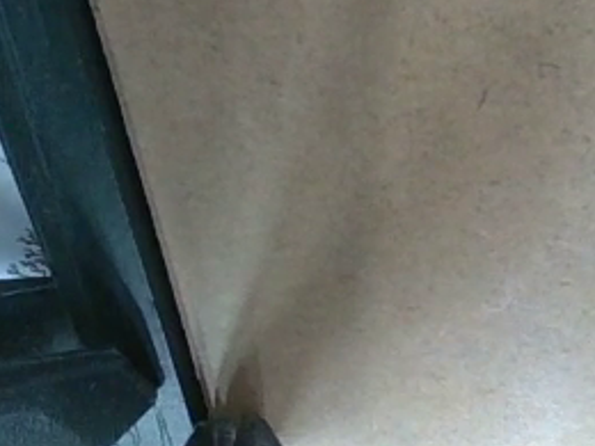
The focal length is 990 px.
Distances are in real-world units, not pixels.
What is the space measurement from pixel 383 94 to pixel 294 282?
0.031 meters

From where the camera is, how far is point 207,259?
5.31 inches

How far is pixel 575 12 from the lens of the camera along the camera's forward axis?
104mm

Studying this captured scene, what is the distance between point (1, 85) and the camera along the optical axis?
0.400 ft

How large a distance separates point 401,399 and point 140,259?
1.66 inches

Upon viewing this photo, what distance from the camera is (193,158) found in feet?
0.414

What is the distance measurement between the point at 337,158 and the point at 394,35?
0.018 m

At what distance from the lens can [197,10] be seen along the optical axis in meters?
0.114

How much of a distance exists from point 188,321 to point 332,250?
0.086ft

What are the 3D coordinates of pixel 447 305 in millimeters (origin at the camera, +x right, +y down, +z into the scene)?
(19, 11, 130)

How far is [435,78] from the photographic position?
0.112 m

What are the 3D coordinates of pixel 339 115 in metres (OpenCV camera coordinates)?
(0.005, -0.012, 0.118)

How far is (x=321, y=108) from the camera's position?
118mm

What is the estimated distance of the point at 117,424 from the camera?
0.458 feet

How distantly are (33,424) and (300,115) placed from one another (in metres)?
0.053

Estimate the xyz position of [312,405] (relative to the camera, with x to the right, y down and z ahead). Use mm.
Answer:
(2, 27, 146)

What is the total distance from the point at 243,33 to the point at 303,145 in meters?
0.015

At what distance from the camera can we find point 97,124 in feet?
0.402
